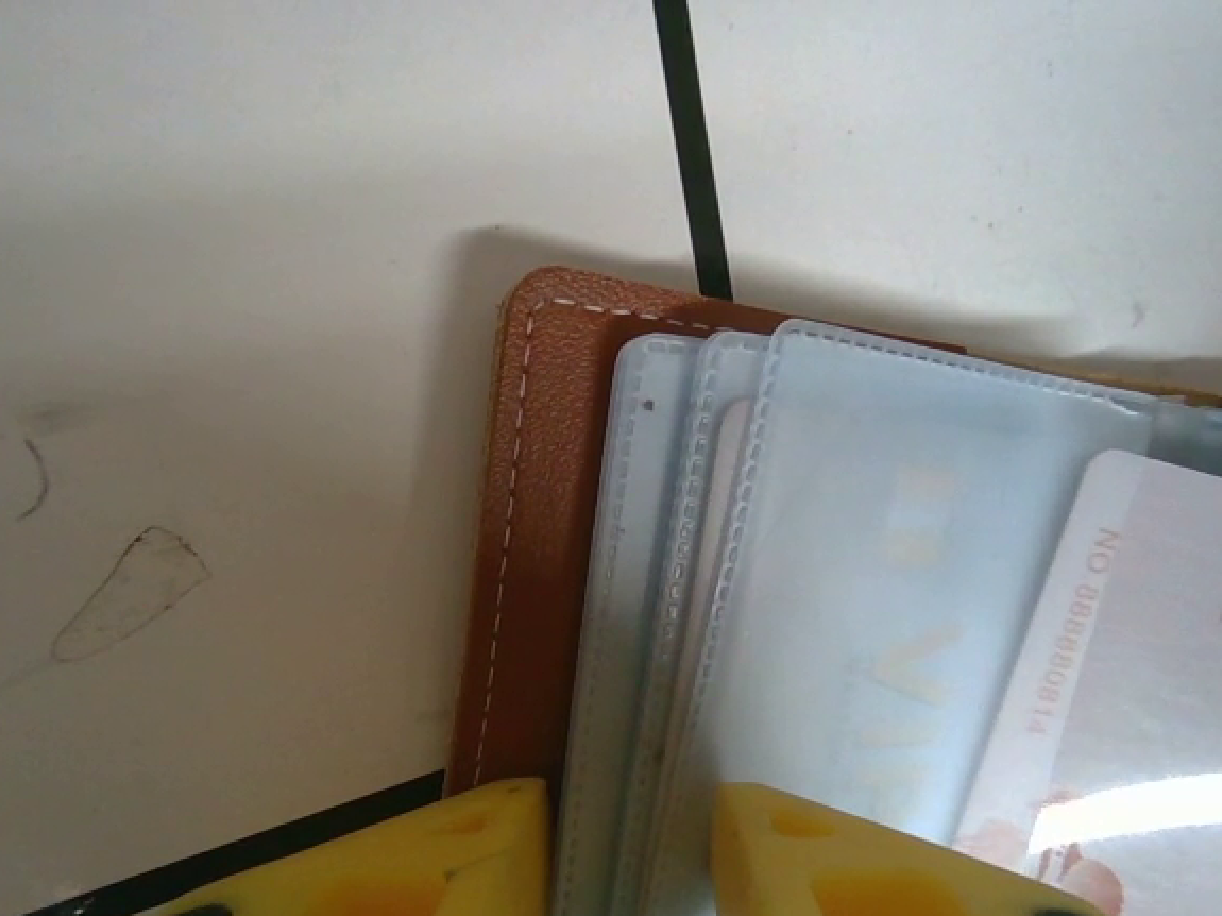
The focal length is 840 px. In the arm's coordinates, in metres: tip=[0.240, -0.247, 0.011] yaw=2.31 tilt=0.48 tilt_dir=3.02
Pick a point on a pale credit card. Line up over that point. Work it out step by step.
Pale credit card: at (1135, 785)
Spot straight below the gripper: (627, 821)
Error right in the picture ≈ 0.063 m
Error up in the picture ≈ -0.001 m
Picture right, in the arm's axes = (cos(yaw), sin(yaw)) = (cos(2.31), sin(2.31)) = (-0.674, 0.739)
Picture up, in the arm's axes = (-sin(yaw), cos(yaw)) = (-0.739, -0.674)
Move = error right · picture right + error up · picture up = 0.063 · (-0.674, 0.739) + (-0.001) · (-0.739, -0.674) = (-0.042, 0.047) m
Goal = tip + move = (0.240, -0.247) + (-0.042, 0.047) = (0.198, -0.200) m
Length of the move = √((-0.042)² + 0.047²) = 0.063 m
Lined up already (within 0.02 m)? 0.063 ≥ 0.02, so no
